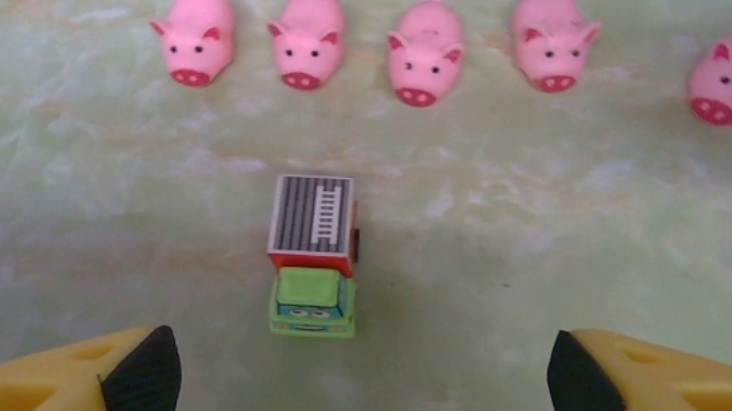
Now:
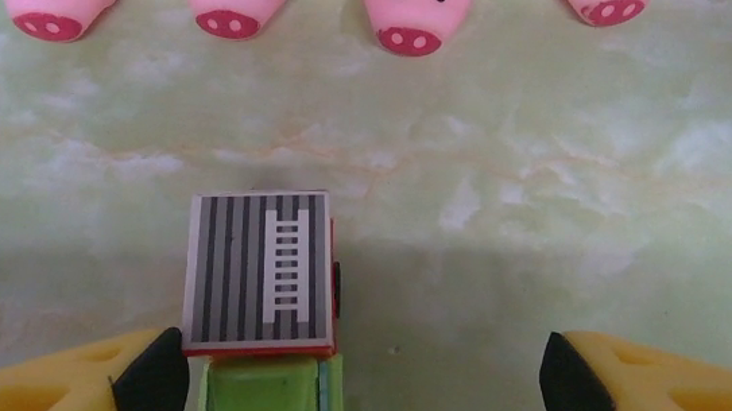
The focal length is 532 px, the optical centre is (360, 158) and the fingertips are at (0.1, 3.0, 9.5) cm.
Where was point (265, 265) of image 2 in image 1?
[315, 214]
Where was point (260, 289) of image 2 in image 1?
[311, 225]
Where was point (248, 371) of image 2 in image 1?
[301, 271]
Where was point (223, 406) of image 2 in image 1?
[285, 288]
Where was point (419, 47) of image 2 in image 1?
[422, 101]
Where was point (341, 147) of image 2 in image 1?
[367, 162]
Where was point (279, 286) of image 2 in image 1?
[321, 225]
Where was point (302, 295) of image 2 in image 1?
[333, 230]
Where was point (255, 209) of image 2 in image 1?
[311, 184]
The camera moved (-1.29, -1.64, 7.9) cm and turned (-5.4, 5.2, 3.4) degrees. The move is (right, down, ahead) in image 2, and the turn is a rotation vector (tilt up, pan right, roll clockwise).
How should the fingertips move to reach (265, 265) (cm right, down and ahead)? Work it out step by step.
Same point in image 1: (315, 214)
Lens distortion: small
With the camera's turn undone = (315, 214) rotated by (5.4, -5.2, -3.4) degrees = (268, 168)
Parallax in y = 168 - 265 = -97 px
Pixels from centre = 168 - 158 = 10 px
Depth = (focal length · move down - pixels from centre · move ahead) / parallax = (532 · (-1.64) - 10 · 7.9) / (-97) = (-872.48 - 79) / (-97) = -951.48 / (-97) = 9.8 cm
Right of the camera = (x - centre x) · depth / focal length = (265 - 360) · 9.8 / 532 = -1.8 cm
Down from the camera = (y - centre y) · depth / focal length = (265 - 158) · 9.8 / 532 = 2.0 cm
From the fingertips = (right, down, depth) - fingertips = (-1.8, 2.0, 9.8) - (0.1, 3.0, 9.5) = (-1.9, -1.0, 0.3) cm
If I closed now, would that point be between the fingertips? maybe
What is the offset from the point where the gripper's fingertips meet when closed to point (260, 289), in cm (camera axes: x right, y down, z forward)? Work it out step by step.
Same point in image 1: (311, 225)
Lens distortion: small
With the camera's turn undone = (311, 225) rotated by (5.4, -5.2, -3.4) degrees = (265, 179)
Parallax in y = 179 - 289 = -110 px
Pixels from centre = 179 - 158 = 21 px
Depth = (focal length · move down - pixels from centre · move ahead) / parallax = (532 · (-1.64) - 21 · 7.9) / (-110) = (-872.48 - 165.9) / (-110) = -1038.38 / (-110) = 9.4 cm
Right of the camera = (x - centre x) · depth / focal length = (260 - 360) · 9.4 / 532 = -1.8 cm
Down from the camera = (y - centre y) · depth / focal length = (289 - 158) · 9.4 / 532 = 2.3 cm
From the fingertips = (right, down, depth) - fingertips = (-1.8, 2.3, 9.4) - (0.1, 3.0, 9.5) = (-1.9, -0.7, -0.1) cm
If I closed now, would that point be between the fingertips? yes
